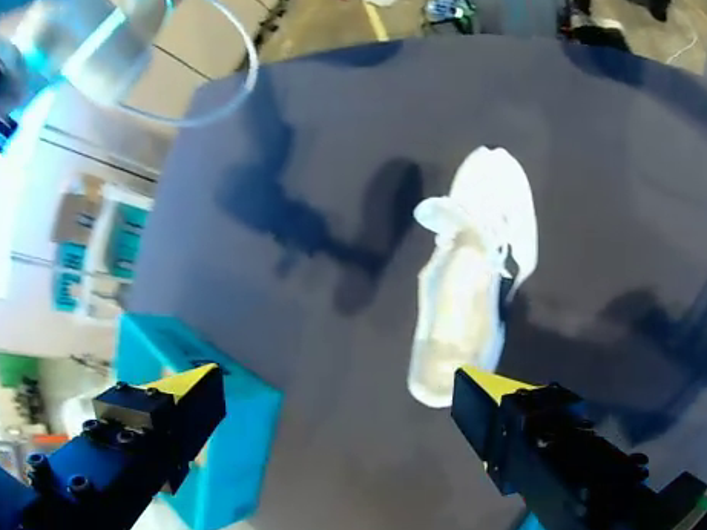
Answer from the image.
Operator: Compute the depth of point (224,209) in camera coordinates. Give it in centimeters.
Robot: 62.8 centimeters
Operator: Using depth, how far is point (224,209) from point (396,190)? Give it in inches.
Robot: 14.8 inches
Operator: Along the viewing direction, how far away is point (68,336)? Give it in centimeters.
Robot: 171.0 centimeters
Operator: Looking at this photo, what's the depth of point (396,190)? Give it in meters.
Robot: 0.443 meters
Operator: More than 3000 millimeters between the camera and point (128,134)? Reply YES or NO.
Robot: NO
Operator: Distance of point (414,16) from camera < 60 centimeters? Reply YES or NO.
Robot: NO
